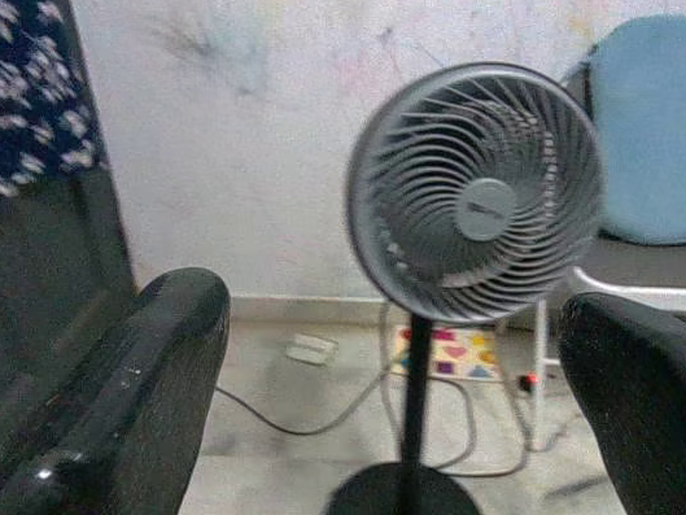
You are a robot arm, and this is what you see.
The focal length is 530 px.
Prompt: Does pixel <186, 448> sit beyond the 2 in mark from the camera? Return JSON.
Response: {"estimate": true}

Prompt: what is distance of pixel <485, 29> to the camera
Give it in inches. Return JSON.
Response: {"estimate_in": 42.3}

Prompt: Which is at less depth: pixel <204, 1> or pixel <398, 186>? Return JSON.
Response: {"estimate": "pixel <398, 186>"}

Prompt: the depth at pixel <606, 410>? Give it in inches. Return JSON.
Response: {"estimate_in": 3.3}

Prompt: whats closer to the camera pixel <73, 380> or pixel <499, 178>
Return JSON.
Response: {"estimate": "pixel <73, 380>"}

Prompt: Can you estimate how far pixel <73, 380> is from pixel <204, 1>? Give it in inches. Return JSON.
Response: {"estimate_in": 46.0}

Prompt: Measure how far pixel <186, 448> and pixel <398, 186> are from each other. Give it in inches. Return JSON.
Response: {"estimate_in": 17.3}

